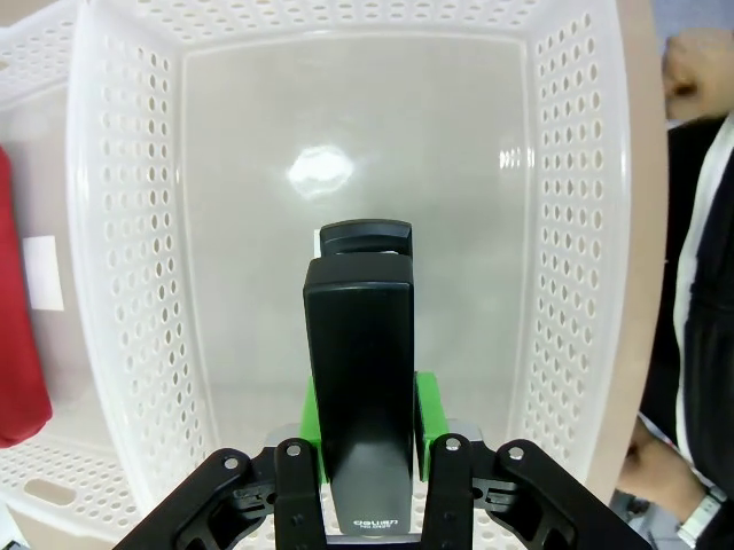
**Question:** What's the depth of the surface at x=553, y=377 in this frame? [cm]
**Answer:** 18.4 centimeters.

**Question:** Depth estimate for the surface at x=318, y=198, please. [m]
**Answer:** 0.206 meters.

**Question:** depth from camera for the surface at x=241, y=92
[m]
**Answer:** 0.195 meters.

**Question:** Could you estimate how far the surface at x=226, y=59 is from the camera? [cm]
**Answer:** 19.0 centimeters.

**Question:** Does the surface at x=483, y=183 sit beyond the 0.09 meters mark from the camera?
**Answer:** Yes.

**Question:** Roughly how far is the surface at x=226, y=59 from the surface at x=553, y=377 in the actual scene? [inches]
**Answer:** 9.2 inches.

